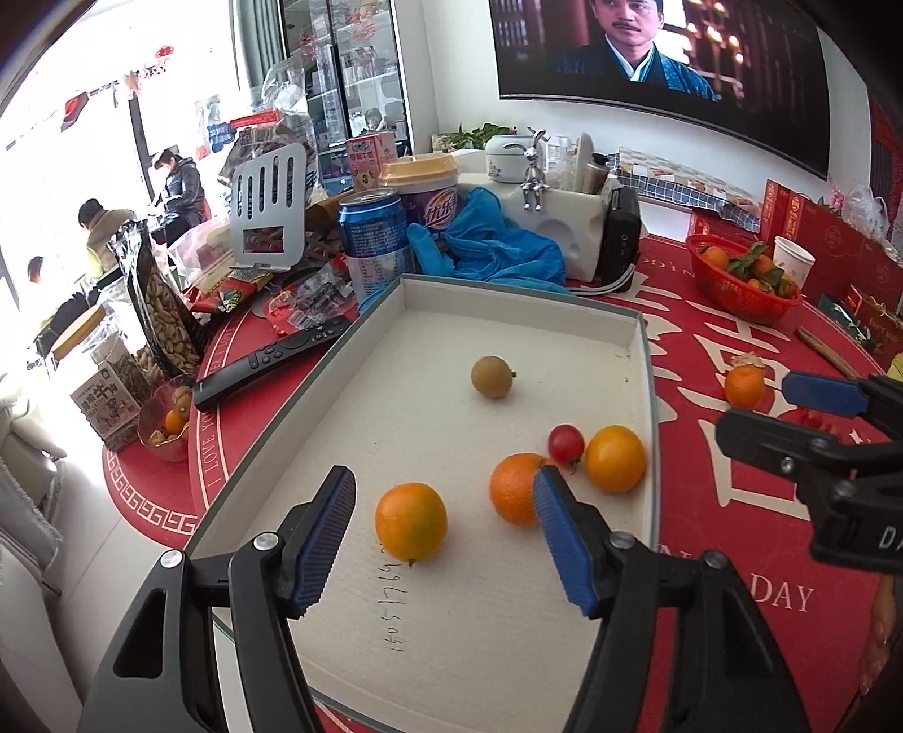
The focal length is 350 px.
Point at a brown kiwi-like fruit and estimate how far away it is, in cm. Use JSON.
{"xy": [493, 376], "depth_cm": 21.5}
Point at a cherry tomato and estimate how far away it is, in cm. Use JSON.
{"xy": [566, 442], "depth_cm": 17.7}
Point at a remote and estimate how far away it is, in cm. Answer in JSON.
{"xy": [270, 361], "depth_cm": 26.7}
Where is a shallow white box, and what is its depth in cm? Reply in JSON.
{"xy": [508, 315], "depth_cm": 28.4}
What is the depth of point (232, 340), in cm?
33.6
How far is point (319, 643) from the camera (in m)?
0.124
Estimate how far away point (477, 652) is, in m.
0.119
